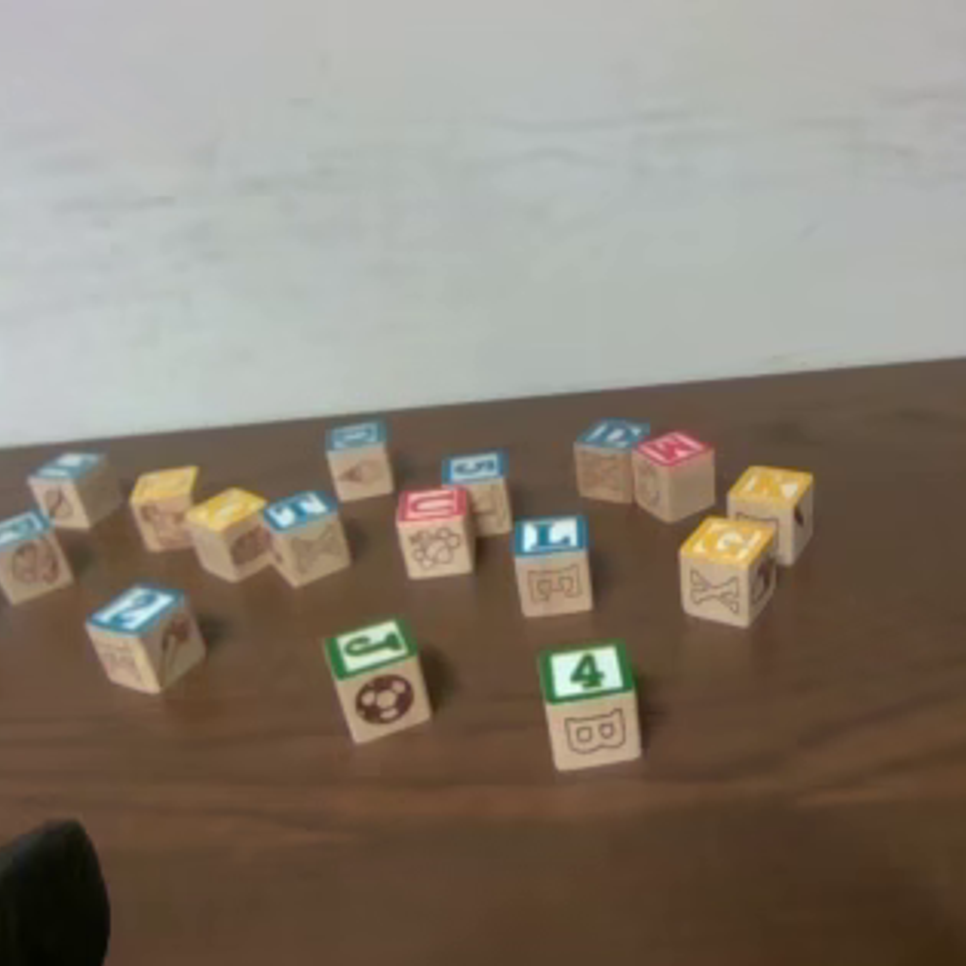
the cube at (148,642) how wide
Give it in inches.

1.5

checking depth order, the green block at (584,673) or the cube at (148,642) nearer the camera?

green block

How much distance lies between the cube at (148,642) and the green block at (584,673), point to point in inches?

7.1

